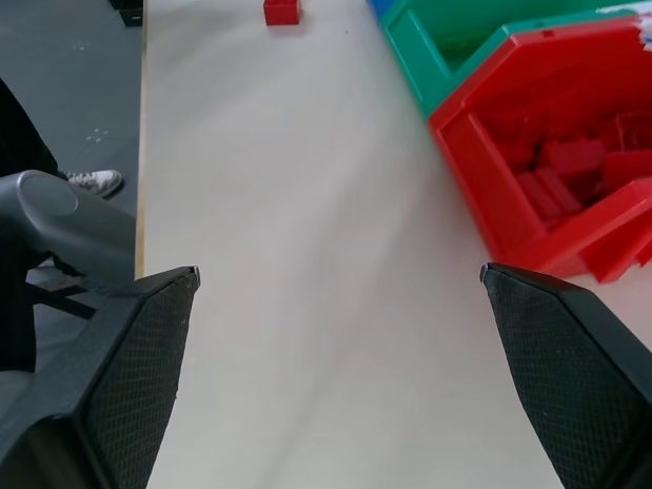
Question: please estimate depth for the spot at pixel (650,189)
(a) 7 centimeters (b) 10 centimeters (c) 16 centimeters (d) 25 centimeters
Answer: (c)

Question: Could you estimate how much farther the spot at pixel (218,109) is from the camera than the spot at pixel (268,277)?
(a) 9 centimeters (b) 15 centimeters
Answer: (a)

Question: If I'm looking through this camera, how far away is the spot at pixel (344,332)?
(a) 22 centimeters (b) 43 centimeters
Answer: (a)

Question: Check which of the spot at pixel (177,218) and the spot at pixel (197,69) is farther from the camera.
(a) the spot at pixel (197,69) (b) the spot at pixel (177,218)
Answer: (a)

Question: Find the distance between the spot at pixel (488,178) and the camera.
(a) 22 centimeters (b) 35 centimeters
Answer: (a)

